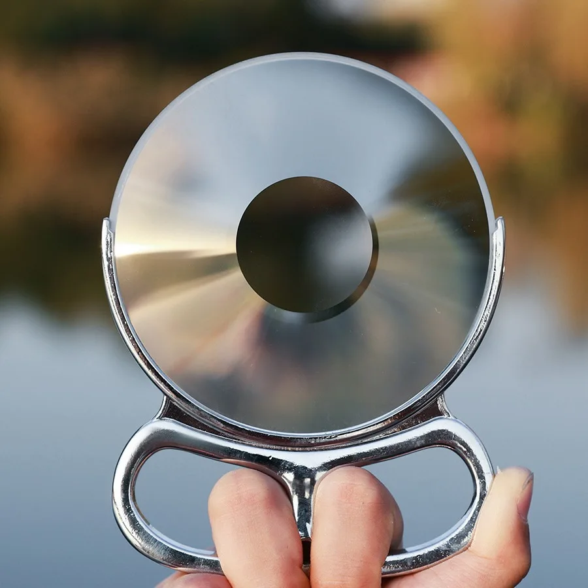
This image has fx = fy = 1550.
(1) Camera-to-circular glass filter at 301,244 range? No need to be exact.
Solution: The circular glass filter at 301,244 sits about 31 centimeters away.
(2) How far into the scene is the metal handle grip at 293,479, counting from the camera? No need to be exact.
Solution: 31 centimeters, roughly.
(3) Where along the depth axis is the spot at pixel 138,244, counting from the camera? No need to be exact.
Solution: Maybe 31 centimeters.
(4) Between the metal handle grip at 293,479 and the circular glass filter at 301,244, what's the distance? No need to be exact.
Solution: About 5 centimeters.
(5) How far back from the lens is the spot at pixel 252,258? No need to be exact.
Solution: Around 31 centimeters.
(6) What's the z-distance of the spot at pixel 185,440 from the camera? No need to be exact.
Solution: Depth: 31 centimeters.
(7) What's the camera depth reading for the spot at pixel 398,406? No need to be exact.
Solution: Roughly 31 centimeters from the viewpoint.
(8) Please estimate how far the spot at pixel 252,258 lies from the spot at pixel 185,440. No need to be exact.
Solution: Approximately 4 centimeters.
